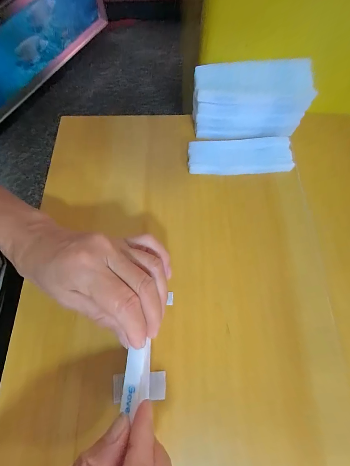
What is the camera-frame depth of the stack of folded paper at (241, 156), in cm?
27.0
